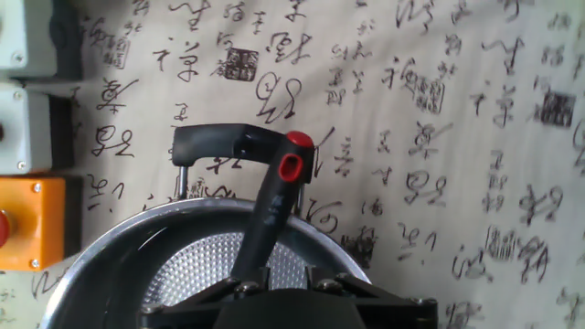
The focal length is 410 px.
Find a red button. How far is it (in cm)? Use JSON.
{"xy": [291, 164], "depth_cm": 26.3}
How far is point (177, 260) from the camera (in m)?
0.41
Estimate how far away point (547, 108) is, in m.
0.40
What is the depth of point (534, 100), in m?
0.40
